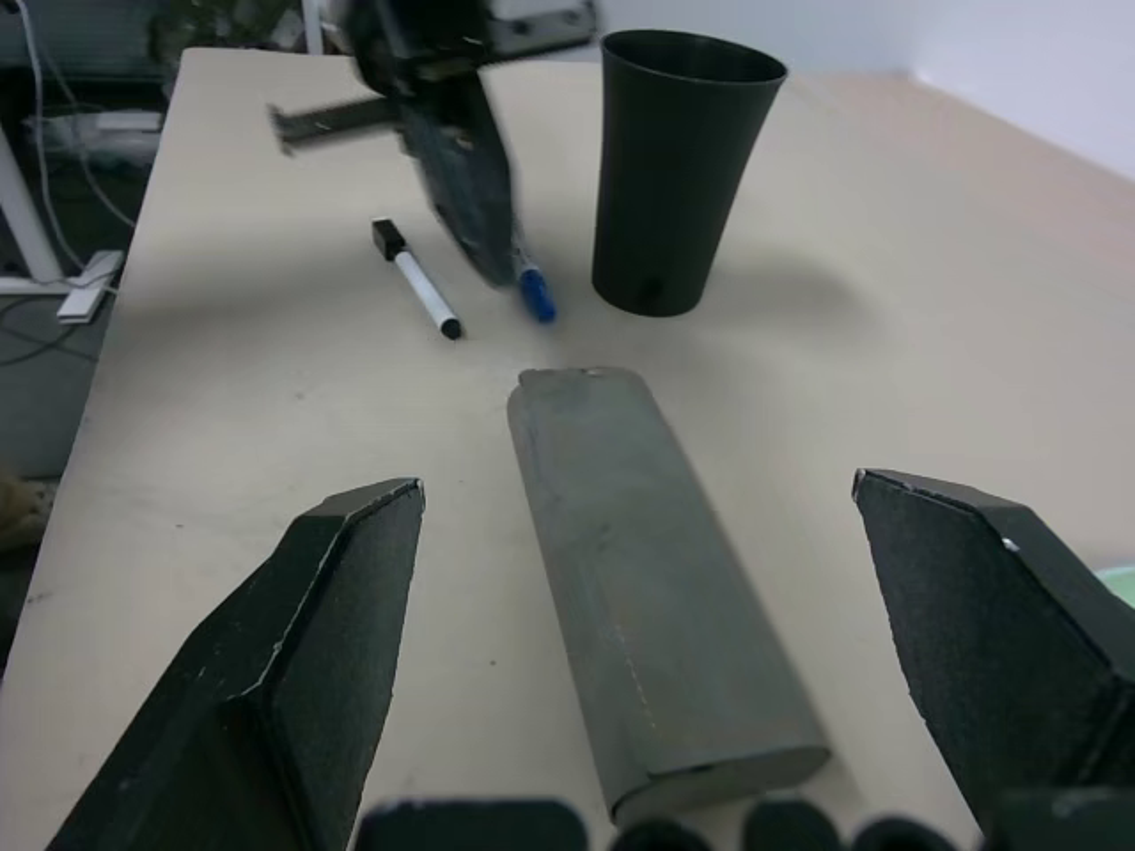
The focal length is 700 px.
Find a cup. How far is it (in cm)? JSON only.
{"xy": [680, 169], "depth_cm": 28.5}
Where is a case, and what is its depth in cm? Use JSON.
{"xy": [657, 585], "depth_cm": 18.7}
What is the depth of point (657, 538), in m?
0.20
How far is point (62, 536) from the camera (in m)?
0.21
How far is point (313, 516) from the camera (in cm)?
8.0
